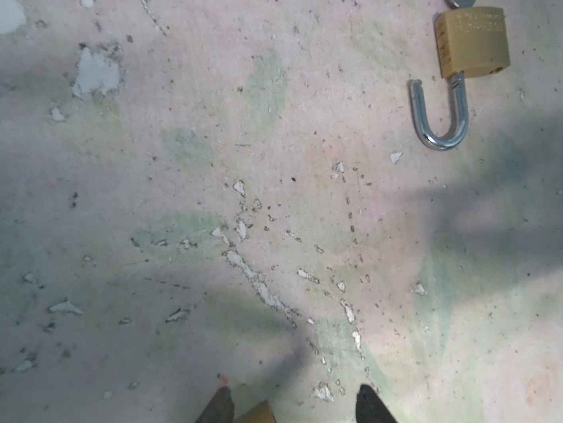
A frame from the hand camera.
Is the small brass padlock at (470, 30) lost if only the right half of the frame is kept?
no

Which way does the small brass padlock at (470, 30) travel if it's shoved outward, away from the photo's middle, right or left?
right

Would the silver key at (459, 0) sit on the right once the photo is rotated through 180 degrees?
no

